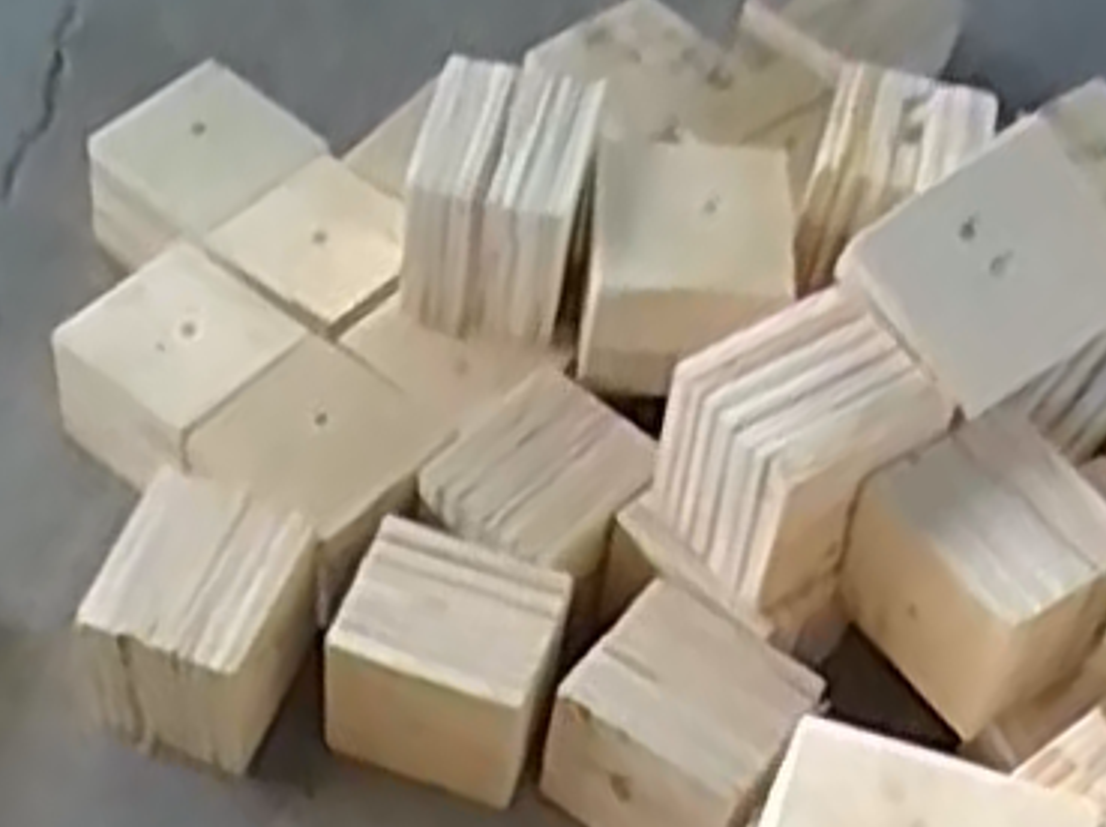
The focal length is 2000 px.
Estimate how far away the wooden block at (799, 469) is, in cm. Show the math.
Endpoints: (676, 536), (894, 334)
Physical size ≈ 13.0 cm
Apparent size = √((894 − 676)² + (536 − 334)²) = 297 px
Depth = focal length × physical size / apparent size = 2000 × 13.0 / 297 = 87.5 cm
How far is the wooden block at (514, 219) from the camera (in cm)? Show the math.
Endpoints: (520, 66), (462, 335)
Physical size ≈ 13.4 cm
Apparent size = √((520 − 462)² + (335 − 66)²) = 275 px
Depth = focal length × physical size / apparent size = 2000 × 13.4 / 275 = 97.5 cm
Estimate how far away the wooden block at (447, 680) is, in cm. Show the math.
Endpoints: (477, 545), (398, 775)
Physical size ≈ 11.0 cm
Apparent size = √((477 − 398)² + (775 − 545)²) = 243 px
Depth = focal length × physical size / apparent size = 2000 × 11.0 / 243 = 90.5 cm
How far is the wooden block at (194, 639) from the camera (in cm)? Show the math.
Endpoints: (258, 499), (136, 744)
Physical size ≈ 12.3 cm
Apparent size = √((258 − 136)² + (744 − 499)²) = 274 px
Depth = focal length × physical size / apparent size = 2000 × 12.3 / 274 = 89.8 cm
